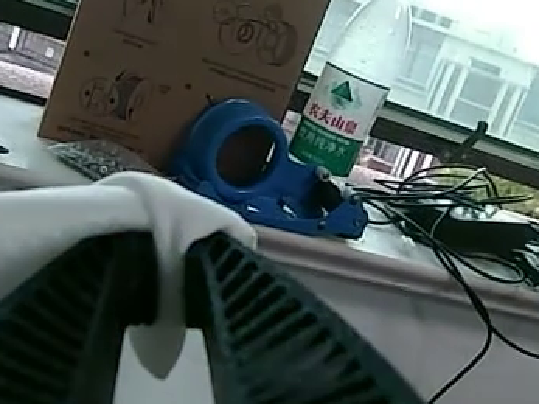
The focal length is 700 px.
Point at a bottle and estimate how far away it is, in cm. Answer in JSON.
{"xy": [356, 94], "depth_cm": 59.8}
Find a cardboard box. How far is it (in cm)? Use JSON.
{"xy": [188, 39], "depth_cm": 51.4}
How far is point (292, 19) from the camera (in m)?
0.537
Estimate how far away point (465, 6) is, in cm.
101.9
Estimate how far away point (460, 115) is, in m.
1.088
